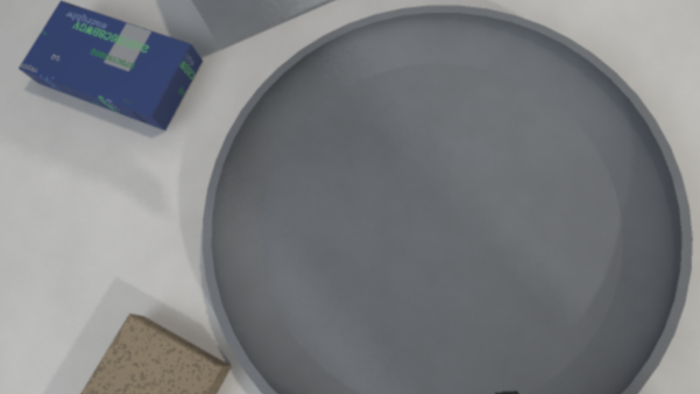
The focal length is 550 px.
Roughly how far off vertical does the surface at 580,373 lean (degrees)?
Approx. 63 degrees.
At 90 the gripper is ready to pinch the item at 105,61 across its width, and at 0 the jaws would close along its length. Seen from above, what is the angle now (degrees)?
Approx. 23 degrees.
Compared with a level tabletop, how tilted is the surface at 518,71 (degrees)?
Approx. 25 degrees.
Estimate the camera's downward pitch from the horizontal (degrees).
Approx. 72 degrees.
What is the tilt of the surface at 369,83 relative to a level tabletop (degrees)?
Approx. 1 degree.
